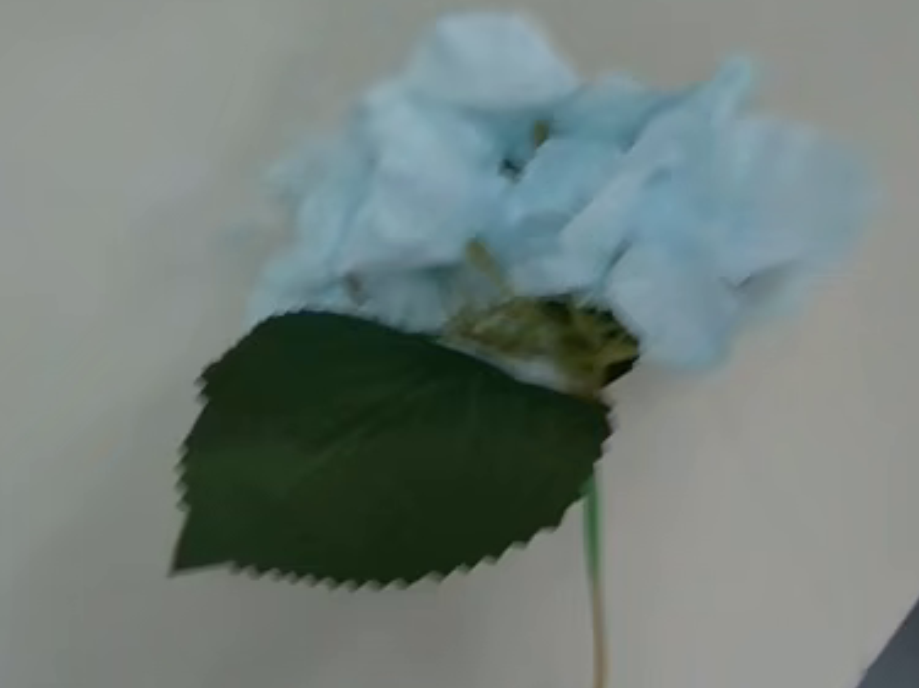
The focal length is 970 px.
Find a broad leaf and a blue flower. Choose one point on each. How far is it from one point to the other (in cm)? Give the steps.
Broad leaf: at (307, 444), depth: about 19.9 cm
Blue flower: at (689, 221), depth: about 20.1 cm
Gap in the image plane: about 9.2 cm
Depth gap = 20.1 - 19.9 = 0.2 cm
Distance = sqrt(gap in the image plane^2 + depth gap^2) = sqrt(9.2^2 + 0.2^2) = 9.2 cm
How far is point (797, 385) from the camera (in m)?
0.404
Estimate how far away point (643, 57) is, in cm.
35.5
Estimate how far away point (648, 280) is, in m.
0.201
